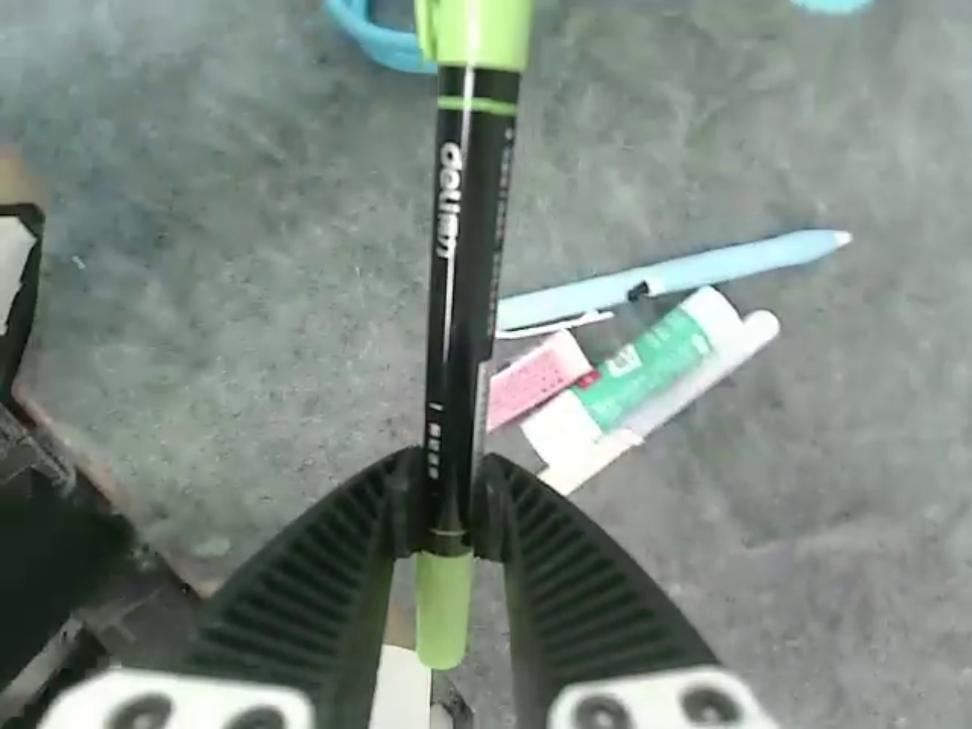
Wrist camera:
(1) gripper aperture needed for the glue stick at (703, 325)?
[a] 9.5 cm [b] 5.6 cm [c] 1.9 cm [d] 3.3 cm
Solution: [c]
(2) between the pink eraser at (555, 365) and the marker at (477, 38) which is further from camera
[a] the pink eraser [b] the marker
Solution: [a]
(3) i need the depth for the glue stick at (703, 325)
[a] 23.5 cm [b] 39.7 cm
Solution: [a]
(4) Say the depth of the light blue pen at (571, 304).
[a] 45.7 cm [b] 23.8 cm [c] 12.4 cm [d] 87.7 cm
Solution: [b]
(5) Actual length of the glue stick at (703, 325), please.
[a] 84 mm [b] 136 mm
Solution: [a]
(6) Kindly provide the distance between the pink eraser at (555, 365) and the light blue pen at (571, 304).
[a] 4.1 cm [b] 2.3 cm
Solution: [b]
